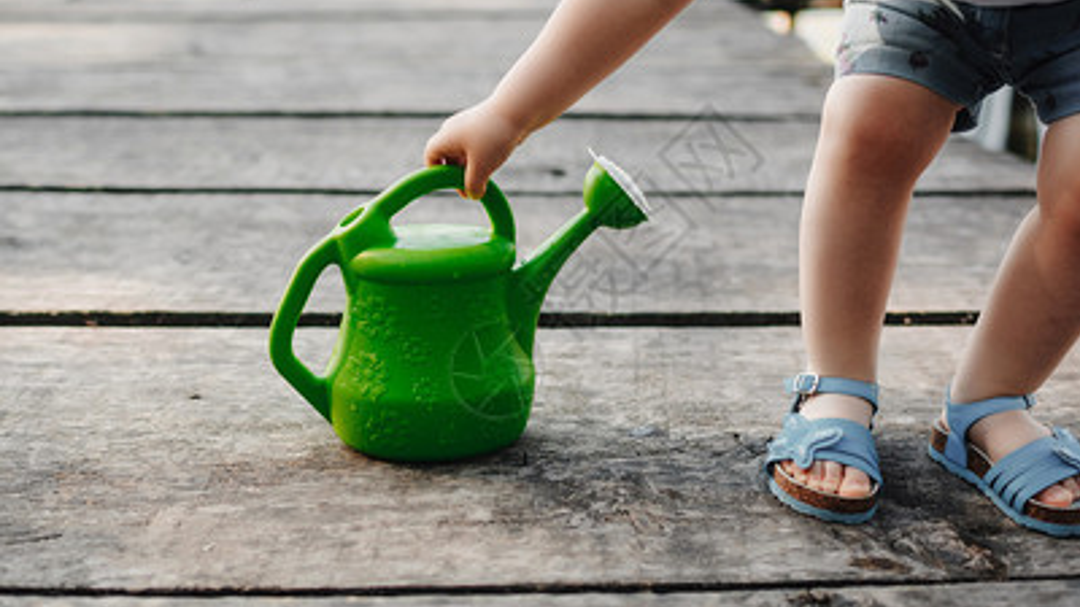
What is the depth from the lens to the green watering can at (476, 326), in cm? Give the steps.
Opposite edges: (272, 366), (646, 203)
True size across the line of sight ≈ 31.6 cm
Size in pixels = √((646 - 272)² + (366 - 203)²) = 408 px
Focal length ≈ 1320 px
Depth = focal length · true size / size in pixels = 1320 · 31.6 / 408 = 102.2 cm
